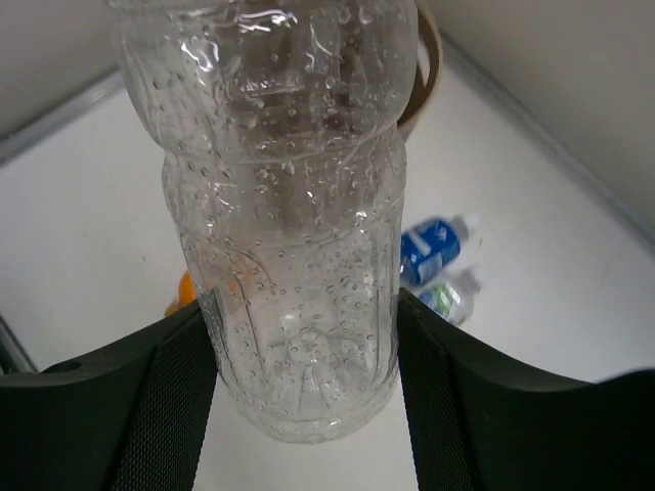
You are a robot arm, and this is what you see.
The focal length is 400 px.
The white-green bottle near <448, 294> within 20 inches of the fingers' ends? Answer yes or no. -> yes
